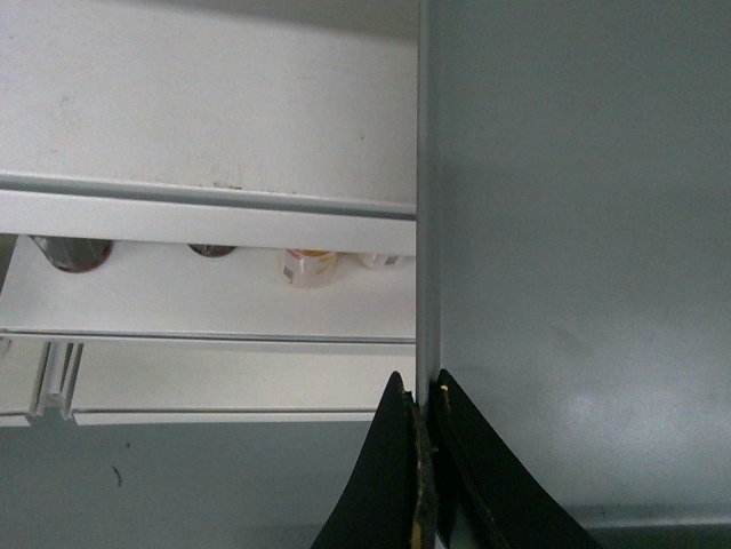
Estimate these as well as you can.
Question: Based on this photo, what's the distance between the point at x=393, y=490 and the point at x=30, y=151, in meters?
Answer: approximately 0.26 m

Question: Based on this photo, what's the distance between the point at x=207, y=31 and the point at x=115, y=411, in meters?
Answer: approximately 0.63 m

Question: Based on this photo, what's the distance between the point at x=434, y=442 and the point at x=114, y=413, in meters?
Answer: approximately 0.77 m

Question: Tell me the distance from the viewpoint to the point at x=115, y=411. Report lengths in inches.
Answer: approximately 28 in

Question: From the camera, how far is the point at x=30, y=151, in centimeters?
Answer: approximately 23 cm

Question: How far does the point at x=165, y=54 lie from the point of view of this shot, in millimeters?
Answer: approximately 271 mm

